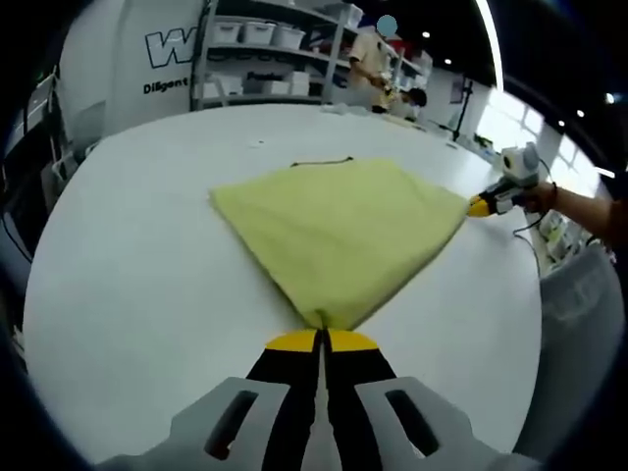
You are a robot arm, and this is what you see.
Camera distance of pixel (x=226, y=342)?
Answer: Estimated at 11.1 cm.
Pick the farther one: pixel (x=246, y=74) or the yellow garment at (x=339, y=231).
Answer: Pixel (x=246, y=74) is deeper.
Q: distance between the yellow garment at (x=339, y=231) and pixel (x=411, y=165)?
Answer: About 37.1 cm, straight-line.
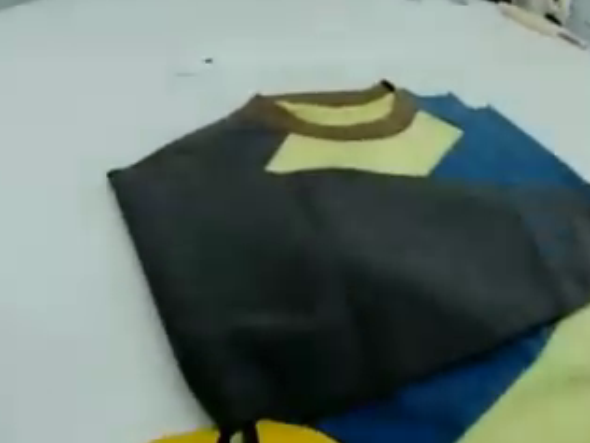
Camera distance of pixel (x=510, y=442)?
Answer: Estimated at 11.8 cm.
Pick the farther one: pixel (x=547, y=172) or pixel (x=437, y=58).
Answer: Pixel (x=437, y=58) is deeper.
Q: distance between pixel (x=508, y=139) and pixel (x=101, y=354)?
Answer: About 31.1 cm, straight-line.
